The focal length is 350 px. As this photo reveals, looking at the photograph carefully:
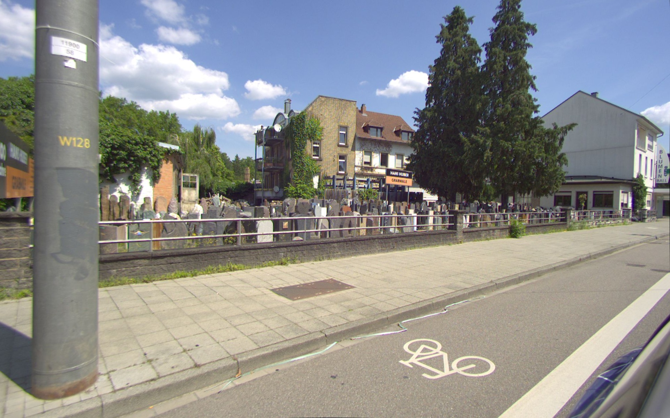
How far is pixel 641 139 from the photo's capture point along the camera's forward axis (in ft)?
116

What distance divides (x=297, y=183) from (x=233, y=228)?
28.7m

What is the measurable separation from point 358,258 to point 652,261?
8164 millimetres

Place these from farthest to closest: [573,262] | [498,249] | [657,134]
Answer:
[657,134] → [498,249] → [573,262]

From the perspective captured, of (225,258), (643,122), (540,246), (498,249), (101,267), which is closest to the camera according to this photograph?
(101,267)

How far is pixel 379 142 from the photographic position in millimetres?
40629

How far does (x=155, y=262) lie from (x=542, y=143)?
23.7 metres

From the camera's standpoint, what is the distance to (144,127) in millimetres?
78303

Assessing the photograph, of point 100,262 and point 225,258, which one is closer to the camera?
point 100,262

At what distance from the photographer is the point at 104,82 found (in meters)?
2.63

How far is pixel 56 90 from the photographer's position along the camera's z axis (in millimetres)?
2381

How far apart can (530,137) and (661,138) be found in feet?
105

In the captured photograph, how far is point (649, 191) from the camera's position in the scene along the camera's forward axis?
3497 cm

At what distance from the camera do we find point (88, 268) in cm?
482

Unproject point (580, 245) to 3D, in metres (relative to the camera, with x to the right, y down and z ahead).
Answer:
(8.36, 1.31, 11.59)

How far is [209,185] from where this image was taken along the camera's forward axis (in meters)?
43.8

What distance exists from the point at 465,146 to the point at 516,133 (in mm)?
3120

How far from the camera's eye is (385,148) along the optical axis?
41.0 m

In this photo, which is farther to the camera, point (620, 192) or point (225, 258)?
point (620, 192)

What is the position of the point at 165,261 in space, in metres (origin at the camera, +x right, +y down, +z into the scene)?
(-2.61, 0.87, 5.48)

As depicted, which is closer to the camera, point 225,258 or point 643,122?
point 225,258

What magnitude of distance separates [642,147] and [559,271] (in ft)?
129

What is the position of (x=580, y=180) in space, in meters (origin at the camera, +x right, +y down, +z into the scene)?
(24.48, -2.34, 33.89)
